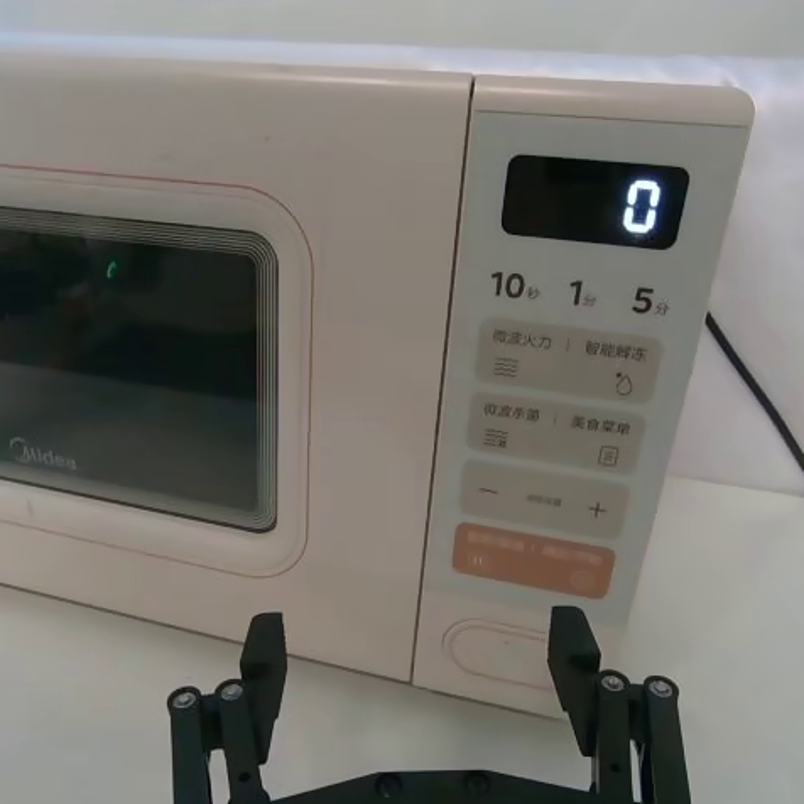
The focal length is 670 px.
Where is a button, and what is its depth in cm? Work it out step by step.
Position in the image: (558, 502)
Edge pixels: (464, 486), (624, 513)
Span in pixels = √((624 − 464)² + (513 − 486)²) = 162 px
True span ≈ 5.6 cm
Distance from the camera = focal length × true span / span in pixels = 670 × 5.6 / 162 = 23.2 cm
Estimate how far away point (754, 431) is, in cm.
48.5
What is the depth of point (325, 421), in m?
0.246
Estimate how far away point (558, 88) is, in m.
0.190
